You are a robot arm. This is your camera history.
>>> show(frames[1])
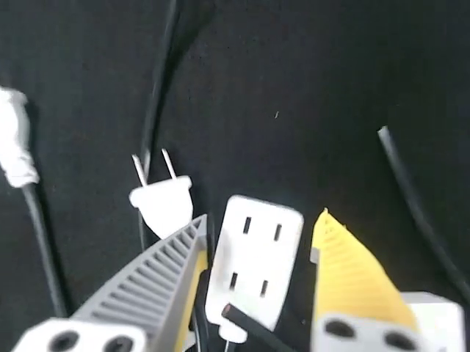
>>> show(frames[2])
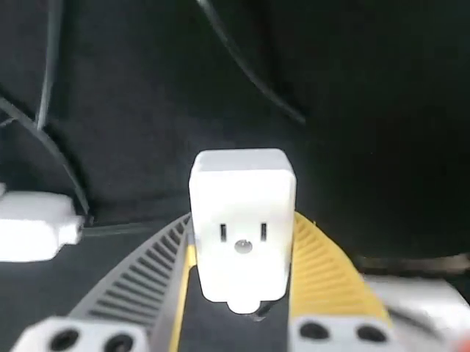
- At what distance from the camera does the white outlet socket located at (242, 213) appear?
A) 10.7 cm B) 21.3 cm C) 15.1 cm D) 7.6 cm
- A
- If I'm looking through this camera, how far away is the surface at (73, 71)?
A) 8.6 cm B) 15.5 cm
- B
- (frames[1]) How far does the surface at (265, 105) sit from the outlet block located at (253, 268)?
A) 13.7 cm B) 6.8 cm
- B
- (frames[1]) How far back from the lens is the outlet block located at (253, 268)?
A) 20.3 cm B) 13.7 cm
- B
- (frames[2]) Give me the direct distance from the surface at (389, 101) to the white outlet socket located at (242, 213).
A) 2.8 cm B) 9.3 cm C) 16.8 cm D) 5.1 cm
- B
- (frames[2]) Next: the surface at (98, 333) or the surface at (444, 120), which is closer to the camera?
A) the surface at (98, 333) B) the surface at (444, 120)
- A
